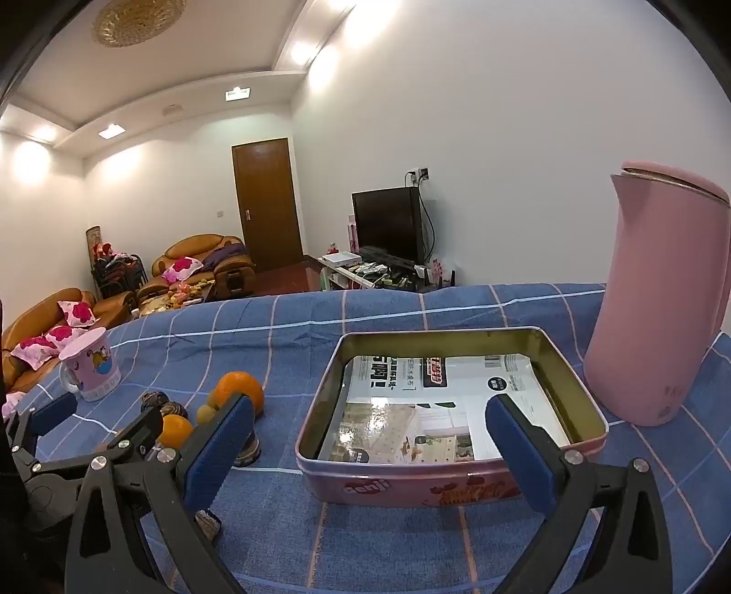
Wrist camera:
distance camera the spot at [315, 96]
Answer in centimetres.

252.8 centimetres.

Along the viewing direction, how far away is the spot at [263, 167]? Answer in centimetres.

365.6 centimetres.

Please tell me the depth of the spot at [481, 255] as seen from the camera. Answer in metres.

1.285 metres.

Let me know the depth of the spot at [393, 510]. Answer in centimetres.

14.7 centimetres.

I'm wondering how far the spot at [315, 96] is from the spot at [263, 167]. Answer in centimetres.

152.3 centimetres.

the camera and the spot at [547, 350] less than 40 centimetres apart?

Yes.

